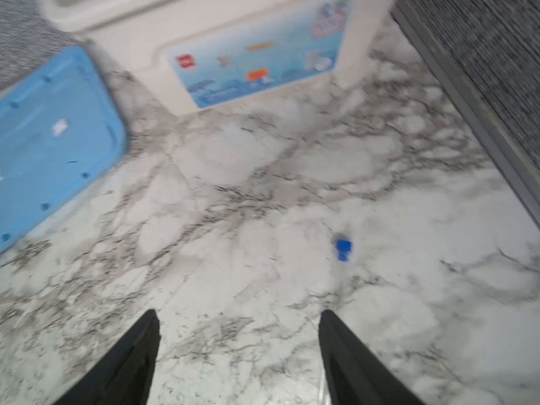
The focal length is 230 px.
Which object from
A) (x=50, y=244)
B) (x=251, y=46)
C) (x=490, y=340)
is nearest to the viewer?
(x=251, y=46)

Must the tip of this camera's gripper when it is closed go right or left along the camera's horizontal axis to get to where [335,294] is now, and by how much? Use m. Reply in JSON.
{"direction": "right", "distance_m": 0.082}

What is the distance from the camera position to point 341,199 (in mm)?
278

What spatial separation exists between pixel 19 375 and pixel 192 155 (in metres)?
0.348

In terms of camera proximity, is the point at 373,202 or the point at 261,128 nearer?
the point at 373,202

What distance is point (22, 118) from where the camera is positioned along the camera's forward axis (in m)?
0.337

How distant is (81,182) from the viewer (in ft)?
0.967

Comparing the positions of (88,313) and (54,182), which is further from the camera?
(54,182)

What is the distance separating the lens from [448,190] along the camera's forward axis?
0.273 metres

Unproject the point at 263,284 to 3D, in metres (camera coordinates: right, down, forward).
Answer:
(-0.010, 0.087, 0.264)

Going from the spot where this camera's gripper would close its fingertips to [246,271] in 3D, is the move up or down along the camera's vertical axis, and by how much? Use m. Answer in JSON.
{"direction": "down", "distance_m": 0.028}

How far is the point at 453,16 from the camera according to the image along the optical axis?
327mm

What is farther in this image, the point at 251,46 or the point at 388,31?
the point at 388,31

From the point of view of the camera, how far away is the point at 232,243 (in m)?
0.276

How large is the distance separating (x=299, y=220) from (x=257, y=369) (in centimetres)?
15.6

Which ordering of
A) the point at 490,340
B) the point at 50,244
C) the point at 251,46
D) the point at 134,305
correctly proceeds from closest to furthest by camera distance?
the point at 251,46
the point at 490,340
the point at 134,305
the point at 50,244

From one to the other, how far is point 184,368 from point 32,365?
0.685 ft

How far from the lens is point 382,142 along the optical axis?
28.8 centimetres

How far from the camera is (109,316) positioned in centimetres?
26.7

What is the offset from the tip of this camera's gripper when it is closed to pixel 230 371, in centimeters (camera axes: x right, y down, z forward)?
(-3.0, 12.4, 15.3)

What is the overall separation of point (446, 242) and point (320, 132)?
0.172 meters

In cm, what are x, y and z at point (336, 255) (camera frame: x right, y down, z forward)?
(7.1, 5.4, 26.5)

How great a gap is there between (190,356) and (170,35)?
30.8 cm

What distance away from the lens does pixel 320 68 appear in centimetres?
28.2

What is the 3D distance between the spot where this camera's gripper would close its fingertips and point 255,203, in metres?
0.194

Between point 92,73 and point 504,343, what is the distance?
0.603m

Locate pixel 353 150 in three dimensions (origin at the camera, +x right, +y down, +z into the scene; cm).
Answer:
(9.9, -6.0, 28.9)
